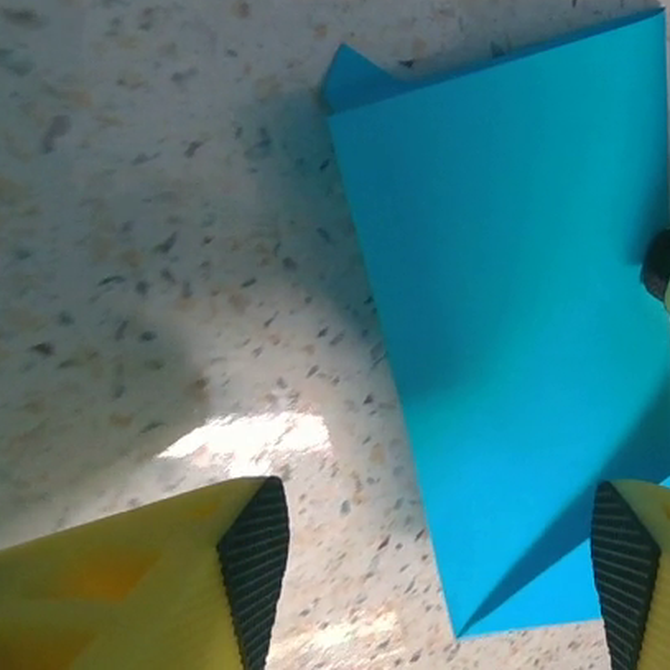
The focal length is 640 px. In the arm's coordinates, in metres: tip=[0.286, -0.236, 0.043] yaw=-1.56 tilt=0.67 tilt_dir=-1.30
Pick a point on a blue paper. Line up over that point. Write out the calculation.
Blue paper: at (504, 180)
Where the gripper would land: (331, 415)
Error right in the picture ≈ 0.035 m
Error up in the picture ≈ 0.041 m
Picture right, in the arm's axes = (cos(yaw), sin(yaw)) = (cos(-1.56), sin(-1.56)) = (0.011, -1.000)
Picture up, in the arm's axes = (-sin(yaw), cos(yaw)) = (1.000, 0.011)
Move = error right * picture right + error up * picture up = 0.035 * (0.011, -1.000) + 0.041 * (1.000, 0.011) = (0.041, -0.035) m
Goal = tip + move = (0.286, -0.236) + (0.041, -0.035) = (0.327, -0.271) m
Length of the move = sqrt(0.041^2 + (-0.035)^2) = 0.054 m
Lined up to begin with (within 0.02 m)? 0.054 >= 0.02, so no
